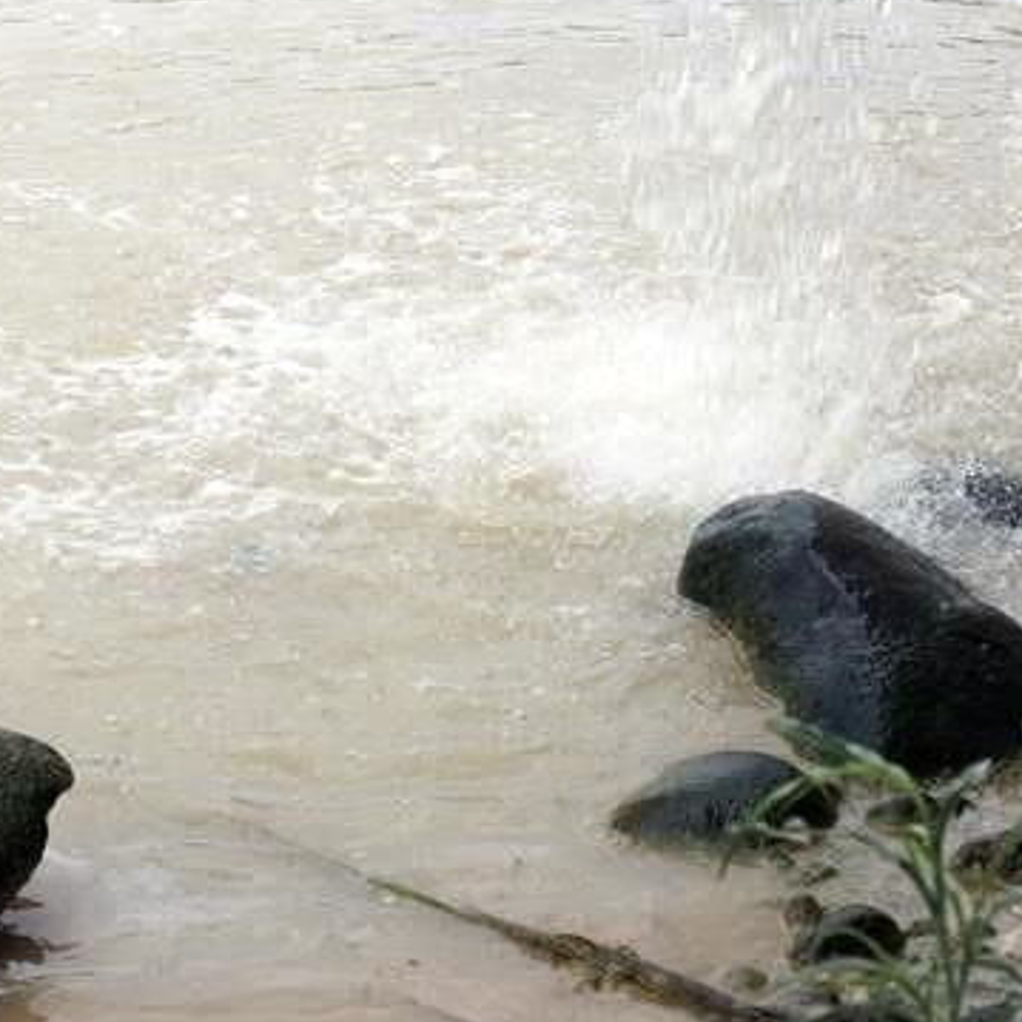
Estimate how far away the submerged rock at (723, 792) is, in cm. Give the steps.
Edge pixels: (608, 820), (835, 797)
Physical size ≈ 36.6 cm
Apparent size = √((835 - 608)² + (820 - 797)²) = 228 px
Focal length ≈ 2770 px
Distance = focal length · physical size / apparent size = 2770 · 36.6 / 228 = 444.7 cm
